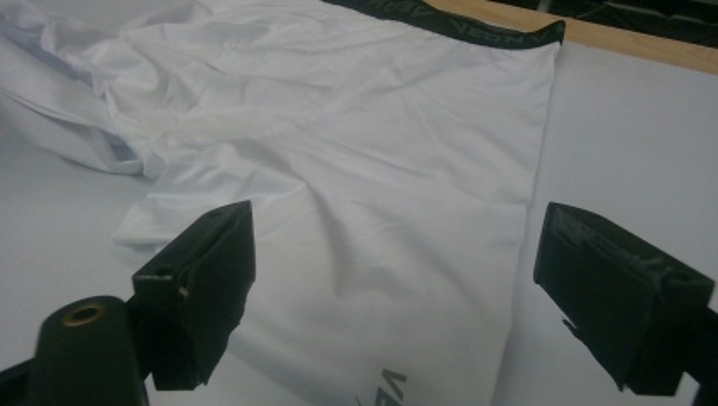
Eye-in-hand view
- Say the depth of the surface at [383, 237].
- 196 mm
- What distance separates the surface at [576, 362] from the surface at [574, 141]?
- 147 mm
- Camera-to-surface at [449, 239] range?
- 195 mm
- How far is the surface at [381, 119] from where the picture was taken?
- 258 mm
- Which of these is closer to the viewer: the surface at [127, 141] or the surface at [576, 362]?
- The surface at [576, 362]
